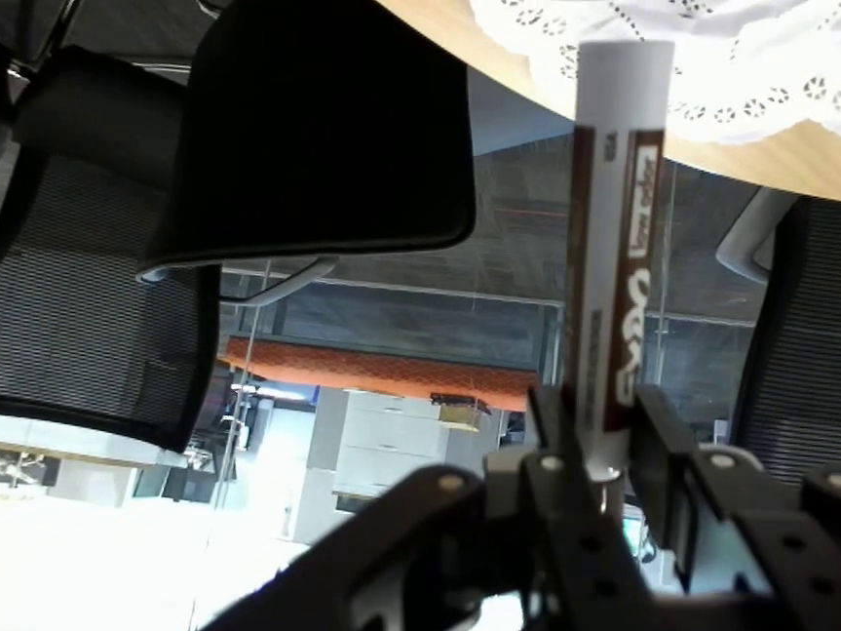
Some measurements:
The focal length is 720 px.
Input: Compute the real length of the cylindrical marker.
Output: around 3.5 in
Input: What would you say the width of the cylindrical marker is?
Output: around 0.7 in
